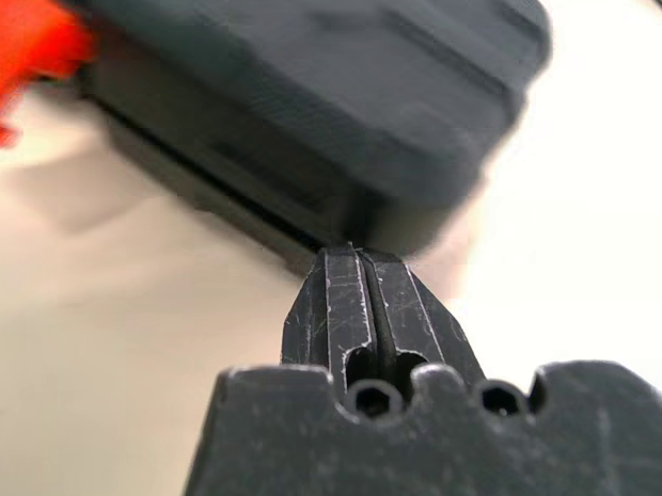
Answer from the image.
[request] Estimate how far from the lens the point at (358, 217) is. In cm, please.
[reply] About 10.1 centimeters
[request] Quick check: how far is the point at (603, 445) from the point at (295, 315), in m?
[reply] About 0.045 meters
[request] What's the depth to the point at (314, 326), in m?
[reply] About 0.068 meters
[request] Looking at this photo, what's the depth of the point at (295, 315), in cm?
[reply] About 7.2 centimeters
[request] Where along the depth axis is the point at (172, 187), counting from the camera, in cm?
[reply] About 14.6 centimeters
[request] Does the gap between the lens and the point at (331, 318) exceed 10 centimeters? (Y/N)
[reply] N
